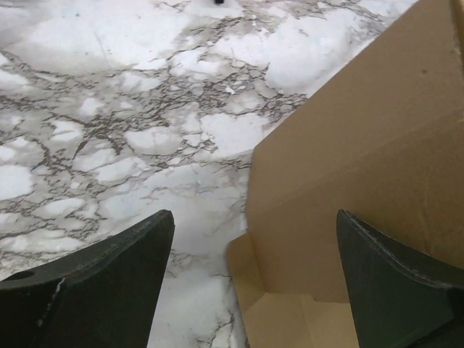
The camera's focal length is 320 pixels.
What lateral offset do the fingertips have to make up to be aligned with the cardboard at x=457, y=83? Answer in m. right by 0.077 metres
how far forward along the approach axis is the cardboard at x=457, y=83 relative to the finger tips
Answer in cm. 1.8 centimetres
